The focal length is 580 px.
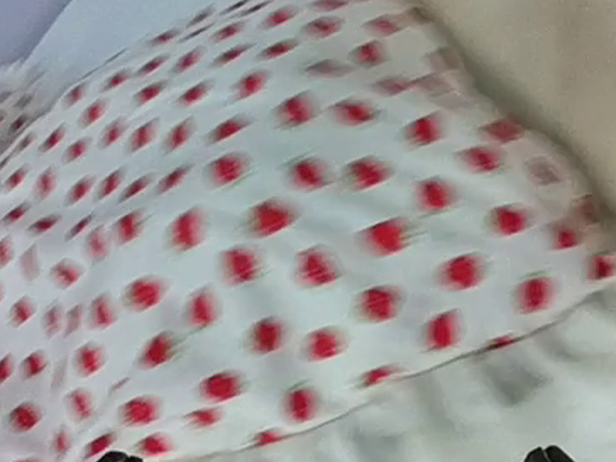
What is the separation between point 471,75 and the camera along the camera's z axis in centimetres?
33.6

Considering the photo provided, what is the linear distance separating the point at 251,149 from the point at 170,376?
124 millimetres

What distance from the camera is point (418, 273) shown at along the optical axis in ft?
0.848

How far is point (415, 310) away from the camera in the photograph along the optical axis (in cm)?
25.5

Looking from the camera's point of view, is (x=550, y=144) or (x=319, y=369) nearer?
(x=319, y=369)

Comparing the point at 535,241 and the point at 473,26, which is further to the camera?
the point at 473,26

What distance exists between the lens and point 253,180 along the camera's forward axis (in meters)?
0.296

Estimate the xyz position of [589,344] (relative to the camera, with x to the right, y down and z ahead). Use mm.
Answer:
(129, 54, 244)

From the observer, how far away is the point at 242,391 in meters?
0.257

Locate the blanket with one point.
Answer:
(266,207)

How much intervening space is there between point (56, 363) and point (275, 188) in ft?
0.534

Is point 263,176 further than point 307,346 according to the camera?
Yes

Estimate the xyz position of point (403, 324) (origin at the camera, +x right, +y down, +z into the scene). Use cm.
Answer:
(4.2, 4.2, 25.4)

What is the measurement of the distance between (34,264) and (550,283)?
294 millimetres

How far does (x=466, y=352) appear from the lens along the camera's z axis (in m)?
0.252

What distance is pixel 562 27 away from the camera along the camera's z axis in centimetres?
23.5

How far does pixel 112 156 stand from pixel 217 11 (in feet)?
0.462

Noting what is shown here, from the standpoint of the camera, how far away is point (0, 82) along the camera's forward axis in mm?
652
